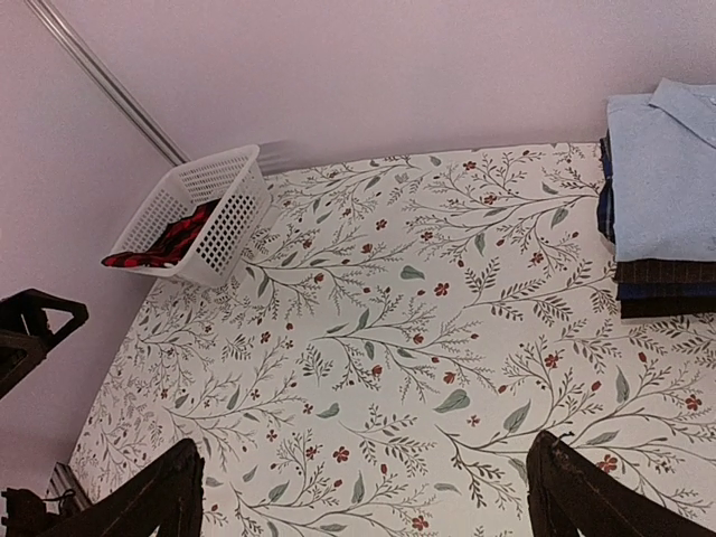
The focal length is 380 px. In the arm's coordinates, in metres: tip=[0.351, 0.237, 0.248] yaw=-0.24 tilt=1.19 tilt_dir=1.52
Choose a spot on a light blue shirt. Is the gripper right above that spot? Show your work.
Light blue shirt: pixel (662, 133)
Spot straight below the gripper: (495, 500)
Gap right in the picture ~ 0.237 m
Gap up in the picture ~ 0.227 m
Picture right, in the arm's axes = (cos(yaw), sin(yaw)) = (cos(-0.24), sin(-0.24)) = (0.971, -0.238)
Picture up, in the arm's axes = (-sin(yaw), cos(yaw)) = (0.238, 0.971)
Move = gap right * picture right + gap up * picture up = 0.237 * (0.971, -0.238) + 0.227 * (0.238, 0.971) = (0.284, 0.164) m
Target = tip + move = (0.351, 0.237) + (0.284, 0.164) = (0.635, 0.401) m
Length of the move = sqrt(0.284**2 + 0.164**2) = 0.328 m
Lined up (within 0.02 m)? 0.328 >= 0.02, so no
